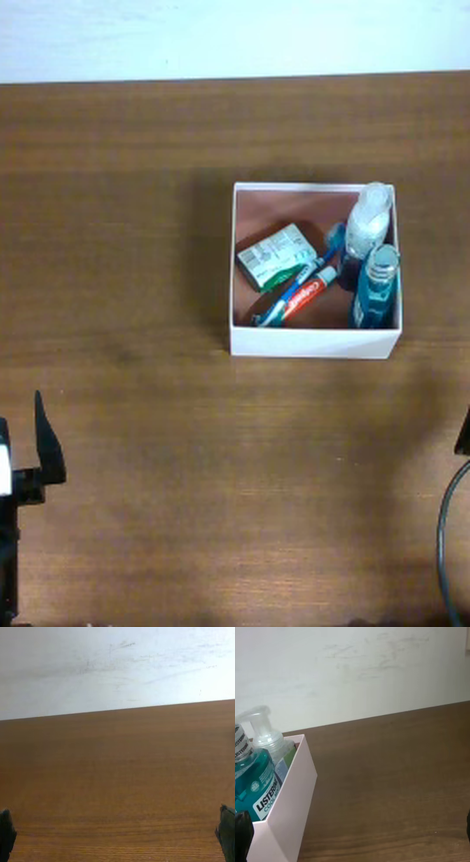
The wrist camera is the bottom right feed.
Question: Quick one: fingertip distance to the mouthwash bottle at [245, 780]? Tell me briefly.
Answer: The separation between the fingertips and the mouthwash bottle at [245, 780] measures 166 mm.

